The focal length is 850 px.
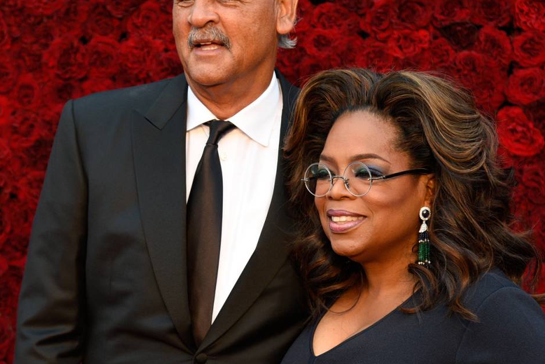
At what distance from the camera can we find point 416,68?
3135 mm

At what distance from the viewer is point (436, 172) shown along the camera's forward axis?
210cm

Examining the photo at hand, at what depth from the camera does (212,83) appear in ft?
7.51

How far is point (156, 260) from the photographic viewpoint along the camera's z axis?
216 centimetres

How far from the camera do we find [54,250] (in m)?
2.22

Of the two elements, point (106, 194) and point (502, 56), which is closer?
point (106, 194)

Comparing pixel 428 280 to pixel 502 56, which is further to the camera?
pixel 502 56

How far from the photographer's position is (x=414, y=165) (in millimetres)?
2077

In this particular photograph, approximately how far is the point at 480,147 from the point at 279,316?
66cm

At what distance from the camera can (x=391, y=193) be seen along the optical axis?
2.04m

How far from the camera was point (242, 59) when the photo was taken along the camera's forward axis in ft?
7.57

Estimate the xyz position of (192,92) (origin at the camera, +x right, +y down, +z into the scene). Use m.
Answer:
(-0.23, -0.25, 2.40)

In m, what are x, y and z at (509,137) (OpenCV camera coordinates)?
(0.84, -0.16, 3.09)

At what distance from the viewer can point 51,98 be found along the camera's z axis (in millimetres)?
3017

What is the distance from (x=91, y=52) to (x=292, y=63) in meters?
0.72

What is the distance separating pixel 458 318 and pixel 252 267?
54 cm

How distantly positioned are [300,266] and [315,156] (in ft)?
0.97

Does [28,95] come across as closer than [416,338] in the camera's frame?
No

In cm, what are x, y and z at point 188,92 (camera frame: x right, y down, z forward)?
(-24, -26, 242)

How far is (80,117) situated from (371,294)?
0.92 m

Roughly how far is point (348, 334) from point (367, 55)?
1268 mm
